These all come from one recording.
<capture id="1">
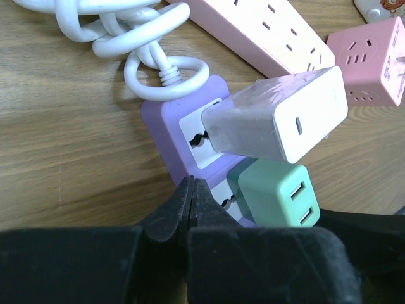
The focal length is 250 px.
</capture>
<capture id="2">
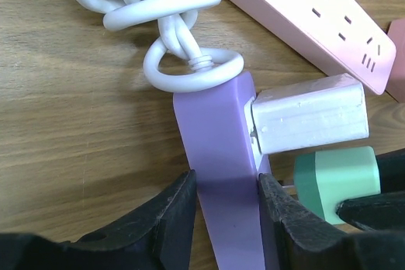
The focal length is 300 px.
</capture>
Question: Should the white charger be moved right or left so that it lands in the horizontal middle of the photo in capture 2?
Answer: Left

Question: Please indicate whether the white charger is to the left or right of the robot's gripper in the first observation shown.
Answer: Right

